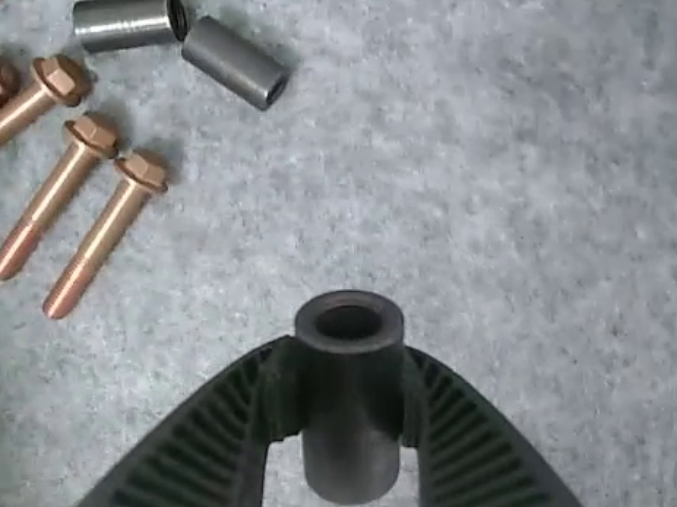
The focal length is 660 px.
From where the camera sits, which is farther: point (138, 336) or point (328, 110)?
point (138, 336)

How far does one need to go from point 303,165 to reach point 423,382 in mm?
142

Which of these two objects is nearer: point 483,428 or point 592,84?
point 483,428

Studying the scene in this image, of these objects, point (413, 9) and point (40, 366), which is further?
point (40, 366)

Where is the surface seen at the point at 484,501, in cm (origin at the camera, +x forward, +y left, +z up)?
(8.9, -2.0, -3.4)

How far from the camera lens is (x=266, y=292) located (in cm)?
25.6

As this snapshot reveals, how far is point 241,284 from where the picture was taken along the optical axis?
0.841 ft

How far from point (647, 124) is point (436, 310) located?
4.01 inches

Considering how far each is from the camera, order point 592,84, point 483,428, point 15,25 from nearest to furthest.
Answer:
point 483,428, point 592,84, point 15,25

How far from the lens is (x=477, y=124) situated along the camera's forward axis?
9.35 inches

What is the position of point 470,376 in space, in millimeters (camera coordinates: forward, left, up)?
(251, -51, -47)

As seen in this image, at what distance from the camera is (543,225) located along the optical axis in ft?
0.788

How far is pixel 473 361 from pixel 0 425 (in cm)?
19.0

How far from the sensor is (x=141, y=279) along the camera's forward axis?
26.0cm

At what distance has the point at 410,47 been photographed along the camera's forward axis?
236 millimetres

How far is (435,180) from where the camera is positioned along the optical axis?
0.242m

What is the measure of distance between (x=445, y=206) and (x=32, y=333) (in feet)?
0.552

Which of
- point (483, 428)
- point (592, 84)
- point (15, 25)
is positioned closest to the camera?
point (483, 428)

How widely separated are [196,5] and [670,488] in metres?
0.255

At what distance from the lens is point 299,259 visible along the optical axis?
25.2 cm

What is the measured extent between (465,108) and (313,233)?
73mm

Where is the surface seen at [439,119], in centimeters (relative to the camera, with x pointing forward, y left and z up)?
(23.9, -3.7, 4.9)

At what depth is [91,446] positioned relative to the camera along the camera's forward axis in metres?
0.272
